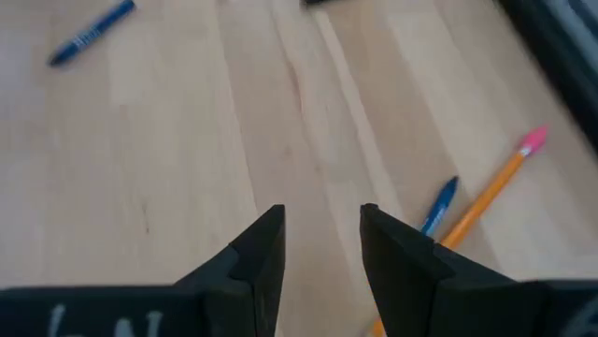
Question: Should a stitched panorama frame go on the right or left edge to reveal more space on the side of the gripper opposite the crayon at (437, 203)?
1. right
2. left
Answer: 2.

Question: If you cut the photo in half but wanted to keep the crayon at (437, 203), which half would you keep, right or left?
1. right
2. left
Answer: 1.

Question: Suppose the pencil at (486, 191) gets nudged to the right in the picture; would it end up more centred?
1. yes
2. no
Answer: 2.

